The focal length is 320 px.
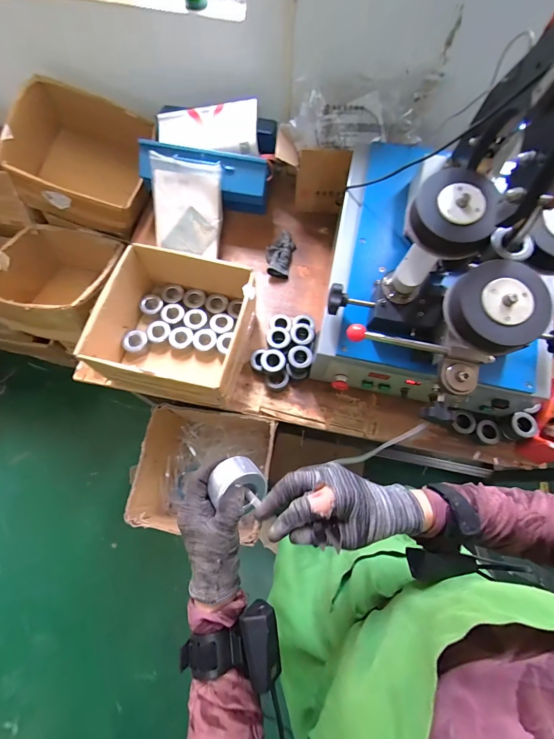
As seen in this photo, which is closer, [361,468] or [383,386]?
[383,386]

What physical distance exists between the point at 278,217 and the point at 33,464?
1.46 m

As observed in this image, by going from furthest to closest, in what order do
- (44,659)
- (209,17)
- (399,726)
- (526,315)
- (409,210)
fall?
(44,659) → (209,17) → (409,210) → (526,315) → (399,726)

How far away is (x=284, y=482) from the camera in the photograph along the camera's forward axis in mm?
323

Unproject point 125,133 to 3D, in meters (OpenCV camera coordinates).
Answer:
(-0.457, -0.712, 0.973)

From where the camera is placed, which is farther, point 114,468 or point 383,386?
point 114,468

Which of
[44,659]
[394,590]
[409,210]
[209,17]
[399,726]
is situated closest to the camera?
[399,726]

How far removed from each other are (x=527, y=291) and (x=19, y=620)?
180.3cm

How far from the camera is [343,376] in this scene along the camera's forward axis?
78.4cm

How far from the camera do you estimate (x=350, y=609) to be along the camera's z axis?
41.7 centimetres

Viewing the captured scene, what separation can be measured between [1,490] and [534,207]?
1935 millimetres

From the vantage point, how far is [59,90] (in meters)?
0.90

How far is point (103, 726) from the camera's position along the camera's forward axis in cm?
109.2

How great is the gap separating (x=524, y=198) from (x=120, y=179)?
107.6 cm

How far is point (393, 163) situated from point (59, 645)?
6.137 ft

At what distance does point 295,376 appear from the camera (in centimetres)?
82.6

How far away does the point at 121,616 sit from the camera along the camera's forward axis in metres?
1.20

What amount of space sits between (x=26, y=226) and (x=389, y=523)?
4.427 feet

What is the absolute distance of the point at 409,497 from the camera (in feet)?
1.12

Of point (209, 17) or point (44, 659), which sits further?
point (44, 659)

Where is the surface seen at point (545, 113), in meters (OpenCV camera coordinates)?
(0.338, -0.322, 0.407)

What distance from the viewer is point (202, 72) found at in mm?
865

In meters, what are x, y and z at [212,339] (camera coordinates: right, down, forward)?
(-0.169, -0.077, 0.848)
